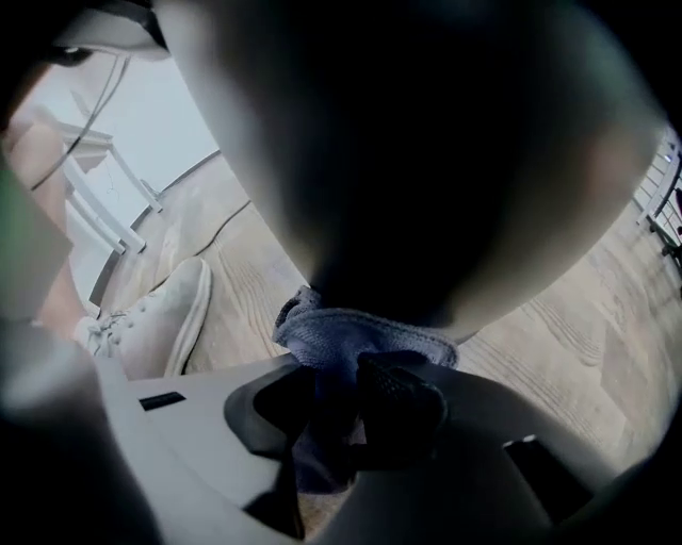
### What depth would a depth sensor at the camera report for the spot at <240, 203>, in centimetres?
34.9cm

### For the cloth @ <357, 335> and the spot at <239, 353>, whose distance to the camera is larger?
The spot at <239, 353>

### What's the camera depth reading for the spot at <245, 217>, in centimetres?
30.0cm

